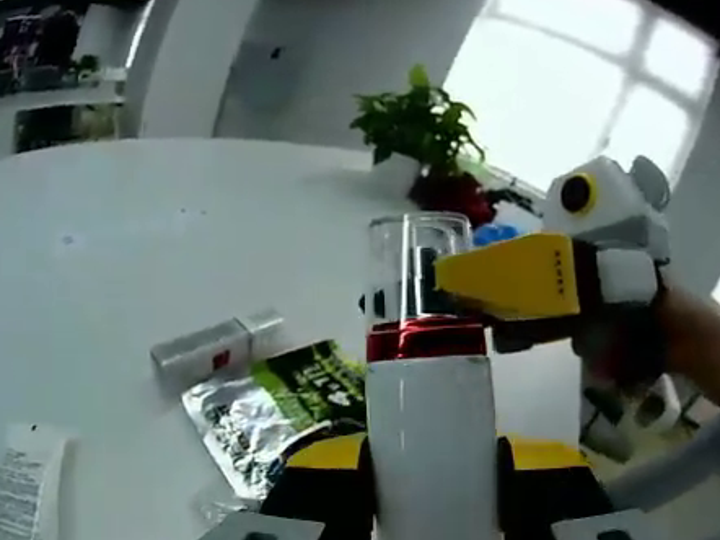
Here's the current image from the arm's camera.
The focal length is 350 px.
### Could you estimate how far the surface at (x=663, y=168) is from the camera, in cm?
148.9 cm

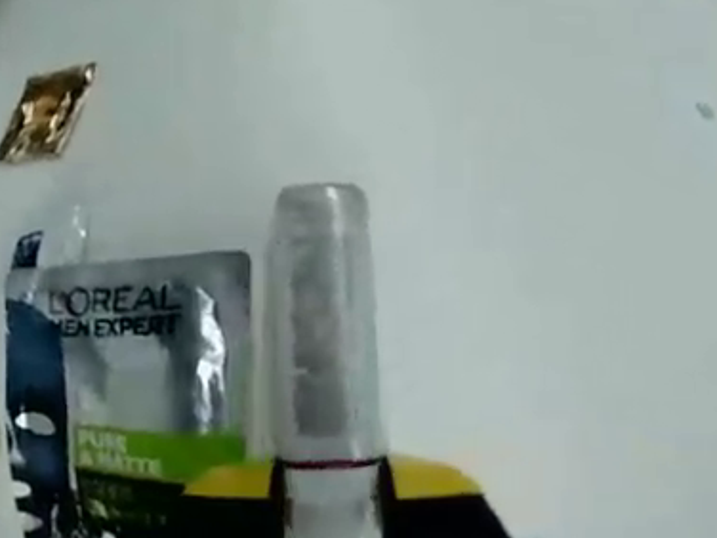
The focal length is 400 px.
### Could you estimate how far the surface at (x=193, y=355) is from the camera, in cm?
12.4 cm

